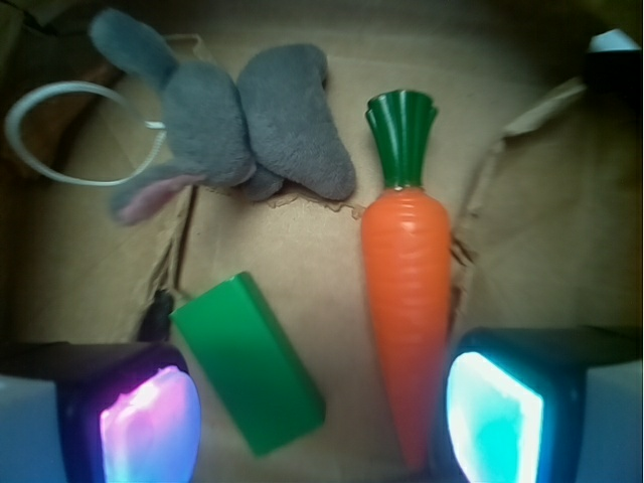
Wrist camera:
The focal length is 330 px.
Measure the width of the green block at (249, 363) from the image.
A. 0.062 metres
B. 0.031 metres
B
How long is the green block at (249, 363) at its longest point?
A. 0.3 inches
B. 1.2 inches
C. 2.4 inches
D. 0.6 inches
C
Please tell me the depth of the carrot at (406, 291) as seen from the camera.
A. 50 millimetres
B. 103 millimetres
B
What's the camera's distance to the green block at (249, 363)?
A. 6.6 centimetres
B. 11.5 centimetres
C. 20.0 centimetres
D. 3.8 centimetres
B
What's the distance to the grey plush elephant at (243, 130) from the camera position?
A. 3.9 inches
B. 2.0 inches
A
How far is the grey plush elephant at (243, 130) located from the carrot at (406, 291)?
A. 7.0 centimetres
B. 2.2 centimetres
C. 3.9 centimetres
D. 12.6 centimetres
A
